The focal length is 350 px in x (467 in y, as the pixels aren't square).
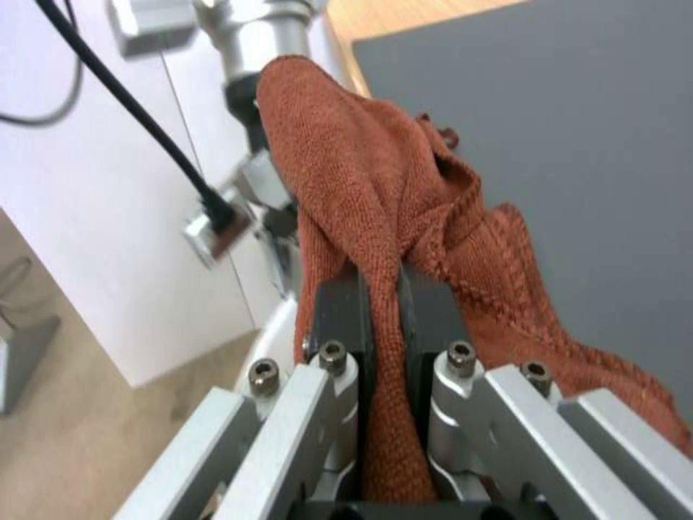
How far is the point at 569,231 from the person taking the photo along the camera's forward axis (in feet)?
0.555

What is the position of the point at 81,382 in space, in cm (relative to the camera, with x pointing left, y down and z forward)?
(89.5, 28.9, 117.6)

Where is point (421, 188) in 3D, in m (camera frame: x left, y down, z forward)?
(-0.031, -0.025, 0.146)

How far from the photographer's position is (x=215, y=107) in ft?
2.556

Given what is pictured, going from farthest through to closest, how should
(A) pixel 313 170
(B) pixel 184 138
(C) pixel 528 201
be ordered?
(B) pixel 184 138 > (C) pixel 528 201 > (A) pixel 313 170

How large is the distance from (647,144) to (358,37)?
28.3 cm

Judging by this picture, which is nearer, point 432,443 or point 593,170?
point 432,443

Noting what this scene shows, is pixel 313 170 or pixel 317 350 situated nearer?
pixel 317 350

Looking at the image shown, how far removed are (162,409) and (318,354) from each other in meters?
1.152

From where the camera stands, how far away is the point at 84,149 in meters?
0.781

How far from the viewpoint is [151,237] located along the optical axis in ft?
2.968

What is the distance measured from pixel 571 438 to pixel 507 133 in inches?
7.81

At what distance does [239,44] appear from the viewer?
0.233m

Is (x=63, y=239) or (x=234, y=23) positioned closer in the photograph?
(x=234, y=23)

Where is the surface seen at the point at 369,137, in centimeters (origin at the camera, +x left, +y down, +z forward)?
(-0.9, -4.3, 15.6)

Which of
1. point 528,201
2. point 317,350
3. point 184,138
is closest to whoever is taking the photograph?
point 317,350

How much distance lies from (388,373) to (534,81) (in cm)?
24.6

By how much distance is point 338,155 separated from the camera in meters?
0.134

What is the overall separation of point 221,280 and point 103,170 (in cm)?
34.5

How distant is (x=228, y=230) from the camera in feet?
0.751

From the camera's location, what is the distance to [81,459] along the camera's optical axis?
3.338 feet

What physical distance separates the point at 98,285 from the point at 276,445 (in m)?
1.082

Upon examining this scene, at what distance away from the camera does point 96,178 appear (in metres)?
0.813
